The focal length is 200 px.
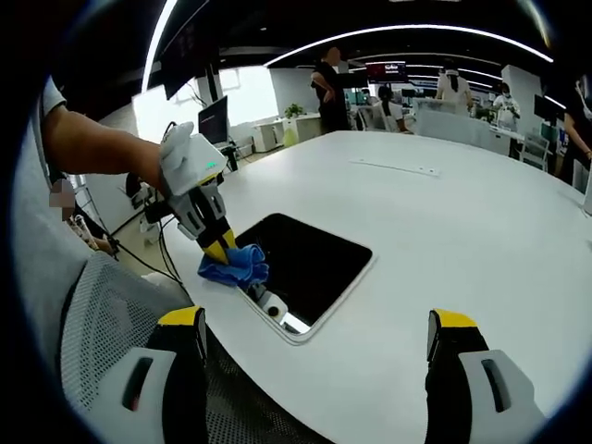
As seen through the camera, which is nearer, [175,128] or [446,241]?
[175,128]

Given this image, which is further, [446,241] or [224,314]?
[446,241]

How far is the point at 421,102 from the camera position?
2.849ft

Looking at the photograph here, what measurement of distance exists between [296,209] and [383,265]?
0.22 meters

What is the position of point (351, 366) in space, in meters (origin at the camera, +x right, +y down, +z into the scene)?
(0.043, 0.133, 0.143)

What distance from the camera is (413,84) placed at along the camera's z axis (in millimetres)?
3339

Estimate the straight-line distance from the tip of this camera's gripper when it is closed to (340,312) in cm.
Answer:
8.6

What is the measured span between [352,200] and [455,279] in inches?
10.17

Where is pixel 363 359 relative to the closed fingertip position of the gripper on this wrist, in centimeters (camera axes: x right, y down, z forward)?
(4.4, 7.3, 2.0)

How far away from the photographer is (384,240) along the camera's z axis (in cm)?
28.1

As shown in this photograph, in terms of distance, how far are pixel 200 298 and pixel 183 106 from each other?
4626 millimetres

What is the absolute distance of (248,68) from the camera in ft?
11.82

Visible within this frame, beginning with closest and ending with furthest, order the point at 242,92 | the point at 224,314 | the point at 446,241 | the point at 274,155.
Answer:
1. the point at 224,314
2. the point at 446,241
3. the point at 274,155
4. the point at 242,92

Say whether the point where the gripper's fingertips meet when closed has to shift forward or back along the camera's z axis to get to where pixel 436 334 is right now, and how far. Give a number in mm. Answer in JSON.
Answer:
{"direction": "back", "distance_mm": 62}

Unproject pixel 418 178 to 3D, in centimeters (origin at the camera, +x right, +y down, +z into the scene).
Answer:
(29.6, -11.9, 43.6)

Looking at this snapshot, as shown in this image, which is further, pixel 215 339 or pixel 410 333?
pixel 215 339

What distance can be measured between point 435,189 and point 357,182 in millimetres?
197

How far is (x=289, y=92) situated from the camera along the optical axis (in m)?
4.57

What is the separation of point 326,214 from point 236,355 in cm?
28.1

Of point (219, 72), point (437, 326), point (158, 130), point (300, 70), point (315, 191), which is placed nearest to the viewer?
point (437, 326)

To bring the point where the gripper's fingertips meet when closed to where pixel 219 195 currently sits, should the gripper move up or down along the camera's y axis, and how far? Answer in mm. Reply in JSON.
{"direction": "up", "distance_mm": 97}

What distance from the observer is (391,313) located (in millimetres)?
182

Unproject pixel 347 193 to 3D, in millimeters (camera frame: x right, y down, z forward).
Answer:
(95, -69, 424)

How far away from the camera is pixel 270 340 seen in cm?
18.0

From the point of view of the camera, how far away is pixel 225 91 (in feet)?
11.49

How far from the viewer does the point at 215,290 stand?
24.8 cm

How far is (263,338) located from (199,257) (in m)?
0.21
